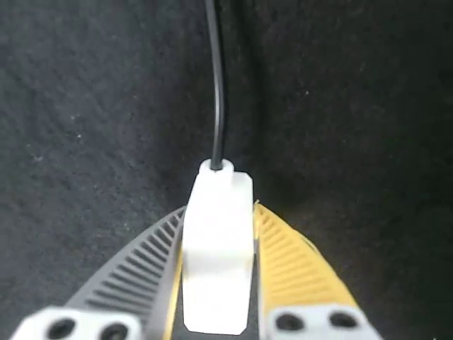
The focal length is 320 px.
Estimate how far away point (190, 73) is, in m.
0.102
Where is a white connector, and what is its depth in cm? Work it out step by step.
Location: (217, 233)
Opposite edges: (182, 247), (253, 247)
Size in pixels = 253 - 182 = 71 px
Real size ≈ 2.2 cm
Depth = focal length * real size / size in pixels = 320 * 2.2 / 71 = 9.9 cm
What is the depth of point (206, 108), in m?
0.106
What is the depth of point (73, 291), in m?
0.137
